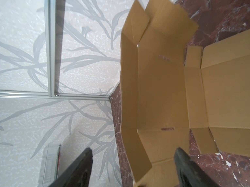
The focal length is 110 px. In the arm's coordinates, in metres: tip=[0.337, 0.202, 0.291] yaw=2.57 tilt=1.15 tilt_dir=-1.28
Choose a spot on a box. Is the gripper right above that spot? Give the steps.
Box: pixel (233, 84)
Going straight down, the gripper lands at: (239, 127)
Gap right in the picture ~ 0.001 m
Gap up in the picture ~ 0.083 m
Picture right, in the arm's axes = (cos(yaw), sin(yaw)) = (cos(2.57), sin(2.57)) = (-0.841, 0.541)
Picture up, in the arm's axes = (-sin(yaw), cos(yaw)) = (-0.541, -0.841)
Move = gap right * picture right + gap up * picture up = 0.001 * (-0.841, 0.541) + 0.083 * (-0.541, -0.841) = (-0.046, -0.069) m
New position = tip + move = (0.337, 0.202) + (-0.046, -0.069) = (0.291, 0.133) m
Distance to move = sqrt((-0.046)**2 + (-0.069)**2) = 0.083 m
Lined up (within 0.02 m)? 0.083 >= 0.02, so no
